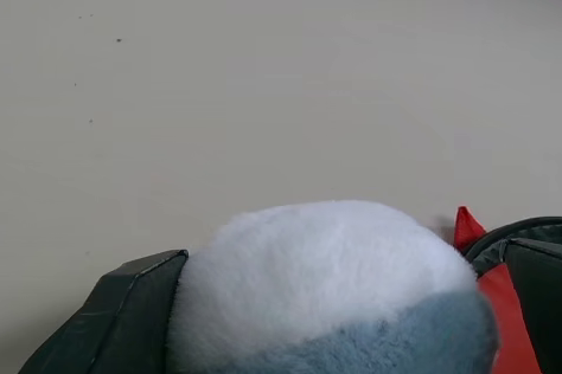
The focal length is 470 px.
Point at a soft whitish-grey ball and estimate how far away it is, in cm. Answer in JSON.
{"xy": [325, 314], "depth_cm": 7.7}
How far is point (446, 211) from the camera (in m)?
0.20
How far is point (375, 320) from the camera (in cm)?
7.8
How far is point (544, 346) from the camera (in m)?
0.09
